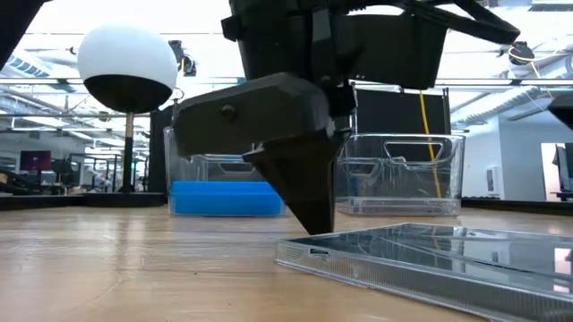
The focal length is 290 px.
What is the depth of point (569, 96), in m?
0.216
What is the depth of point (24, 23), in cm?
32.9
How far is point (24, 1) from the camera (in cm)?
31.5
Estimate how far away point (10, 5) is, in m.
0.311
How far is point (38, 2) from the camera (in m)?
0.322
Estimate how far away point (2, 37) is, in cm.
32.7
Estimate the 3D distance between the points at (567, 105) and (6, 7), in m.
0.526
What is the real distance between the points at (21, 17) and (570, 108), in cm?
52.8
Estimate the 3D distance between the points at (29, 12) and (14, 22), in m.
0.020
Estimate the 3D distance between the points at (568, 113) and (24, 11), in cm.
53.2
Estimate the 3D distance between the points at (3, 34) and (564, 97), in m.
0.544
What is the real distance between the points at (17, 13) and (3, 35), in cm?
3.1
